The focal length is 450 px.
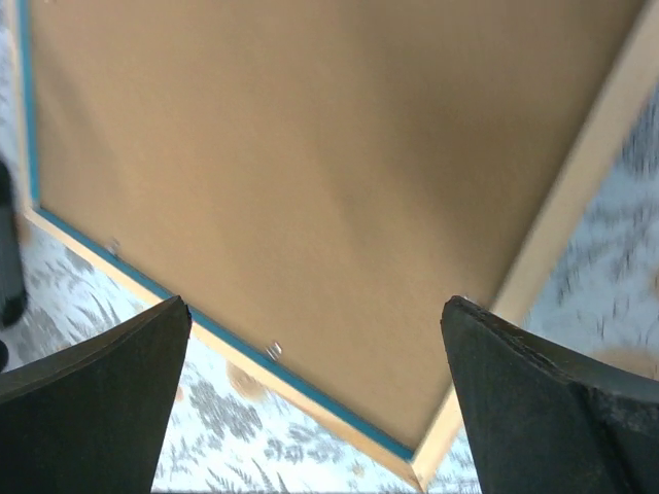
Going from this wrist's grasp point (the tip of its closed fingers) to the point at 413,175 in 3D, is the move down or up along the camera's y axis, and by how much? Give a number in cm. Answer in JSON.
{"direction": "up", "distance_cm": 5.8}

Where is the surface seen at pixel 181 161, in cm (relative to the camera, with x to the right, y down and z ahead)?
(-10.7, -6.2, 31.8)

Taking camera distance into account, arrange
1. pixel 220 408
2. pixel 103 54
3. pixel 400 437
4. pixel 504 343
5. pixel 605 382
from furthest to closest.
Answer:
pixel 220 408 → pixel 103 54 → pixel 400 437 → pixel 504 343 → pixel 605 382

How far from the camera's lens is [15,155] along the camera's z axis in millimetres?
433

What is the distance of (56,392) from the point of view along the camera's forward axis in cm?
7.4

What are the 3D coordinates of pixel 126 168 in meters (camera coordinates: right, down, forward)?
(-0.164, -0.063, 0.353)

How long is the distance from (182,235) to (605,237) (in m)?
0.277

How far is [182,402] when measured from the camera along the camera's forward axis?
415mm

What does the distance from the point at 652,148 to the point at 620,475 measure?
0.167m

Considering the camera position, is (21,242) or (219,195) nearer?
(219,195)

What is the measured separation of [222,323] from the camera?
0.350 m

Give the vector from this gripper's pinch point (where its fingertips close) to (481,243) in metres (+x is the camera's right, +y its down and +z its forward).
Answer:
(0.083, -0.022, 0.080)

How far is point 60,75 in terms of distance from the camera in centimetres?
35.9

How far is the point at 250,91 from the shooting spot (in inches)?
10.67

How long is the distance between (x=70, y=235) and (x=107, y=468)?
387 mm

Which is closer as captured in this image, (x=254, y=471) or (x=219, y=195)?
(x=219, y=195)

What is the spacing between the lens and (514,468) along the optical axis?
9.6cm

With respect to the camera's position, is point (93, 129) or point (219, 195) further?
point (93, 129)

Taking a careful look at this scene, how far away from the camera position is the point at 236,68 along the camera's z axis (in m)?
0.271

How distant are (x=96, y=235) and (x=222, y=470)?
0.826ft

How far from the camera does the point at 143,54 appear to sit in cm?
30.6

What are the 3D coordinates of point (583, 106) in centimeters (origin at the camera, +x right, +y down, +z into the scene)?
(10.7, -5.9, 19.1)

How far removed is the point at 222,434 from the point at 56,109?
12.68 inches

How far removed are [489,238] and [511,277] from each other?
0.023 m

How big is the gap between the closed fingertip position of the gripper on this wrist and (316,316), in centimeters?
15.1

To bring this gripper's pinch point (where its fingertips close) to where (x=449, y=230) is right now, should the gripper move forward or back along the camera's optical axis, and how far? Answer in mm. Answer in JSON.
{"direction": "forward", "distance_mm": 87}

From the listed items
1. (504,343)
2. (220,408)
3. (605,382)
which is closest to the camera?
(605,382)
